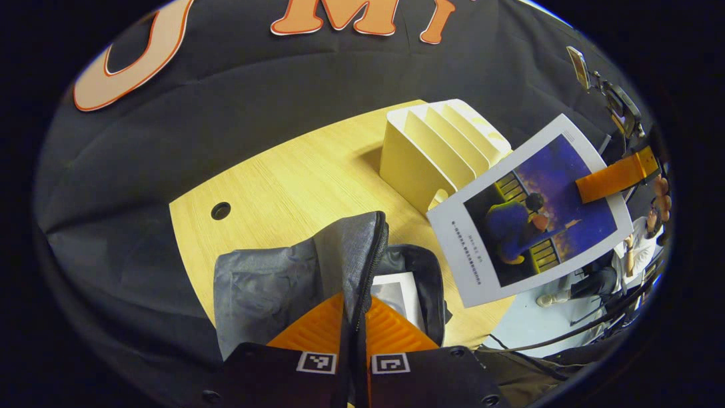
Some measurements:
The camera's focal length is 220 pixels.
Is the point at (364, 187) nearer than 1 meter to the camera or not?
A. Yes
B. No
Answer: A
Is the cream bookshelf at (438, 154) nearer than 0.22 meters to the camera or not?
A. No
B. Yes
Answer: A
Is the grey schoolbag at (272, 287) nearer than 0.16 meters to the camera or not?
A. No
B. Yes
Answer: A
